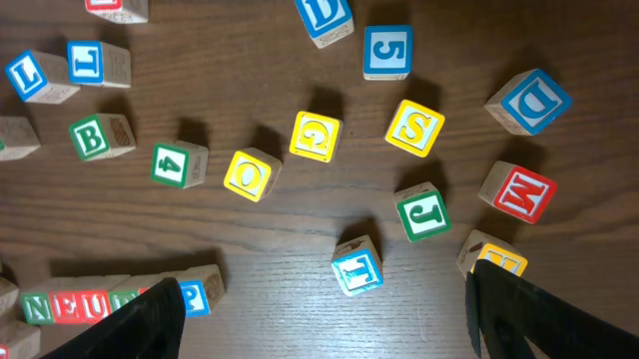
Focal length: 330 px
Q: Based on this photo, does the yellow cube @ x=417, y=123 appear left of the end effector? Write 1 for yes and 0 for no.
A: 0
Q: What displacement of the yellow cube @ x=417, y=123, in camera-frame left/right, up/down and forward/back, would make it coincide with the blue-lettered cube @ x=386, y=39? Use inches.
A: 0.8 inches left, then 2.1 inches up, then 0.2 inches back.
